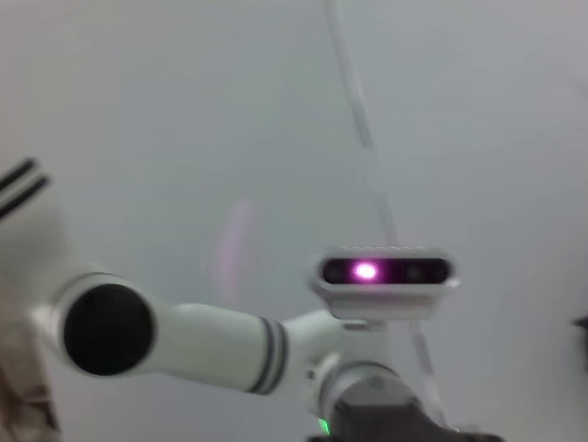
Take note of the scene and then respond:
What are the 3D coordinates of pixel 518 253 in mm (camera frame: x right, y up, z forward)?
(234, -34, 764)

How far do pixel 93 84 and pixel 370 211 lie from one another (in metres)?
0.319

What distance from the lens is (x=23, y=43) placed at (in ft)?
2.515

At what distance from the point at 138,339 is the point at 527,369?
46.7 centimetres

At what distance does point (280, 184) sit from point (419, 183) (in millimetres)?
145

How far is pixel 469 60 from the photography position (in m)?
0.774

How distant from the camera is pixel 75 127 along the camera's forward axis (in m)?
0.764

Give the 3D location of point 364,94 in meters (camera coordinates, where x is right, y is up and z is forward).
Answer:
(0.074, 0.132, 0.771)

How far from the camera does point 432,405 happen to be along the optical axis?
0.759 metres

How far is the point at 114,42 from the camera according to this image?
2.529 feet

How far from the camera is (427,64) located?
2.538ft

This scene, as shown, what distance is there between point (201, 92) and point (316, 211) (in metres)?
0.174

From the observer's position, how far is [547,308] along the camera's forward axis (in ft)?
2.499

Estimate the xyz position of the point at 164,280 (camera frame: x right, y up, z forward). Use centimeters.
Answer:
(-13.6, -6.2, 75.7)

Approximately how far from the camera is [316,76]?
77.2 centimetres

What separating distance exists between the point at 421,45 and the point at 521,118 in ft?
0.424

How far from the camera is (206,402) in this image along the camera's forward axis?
75.0 centimetres

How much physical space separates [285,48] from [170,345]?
1.335ft
